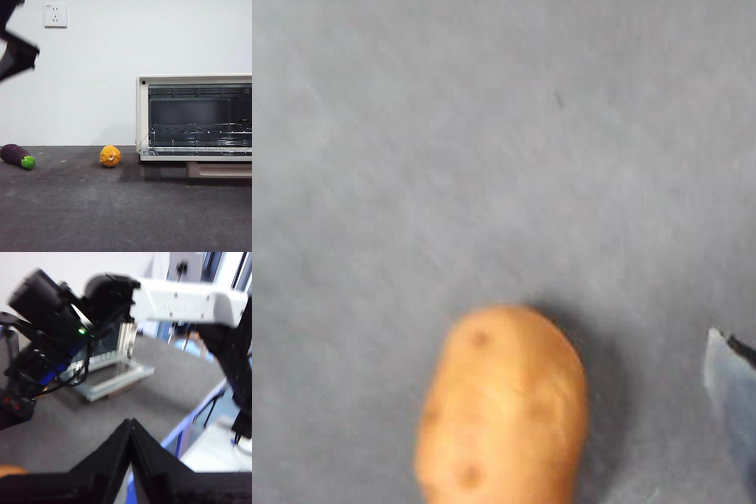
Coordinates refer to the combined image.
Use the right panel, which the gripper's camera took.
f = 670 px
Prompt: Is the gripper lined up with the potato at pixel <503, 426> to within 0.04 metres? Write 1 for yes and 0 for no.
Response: 0

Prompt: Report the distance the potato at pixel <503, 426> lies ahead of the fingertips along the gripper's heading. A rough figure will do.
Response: 0.07 metres

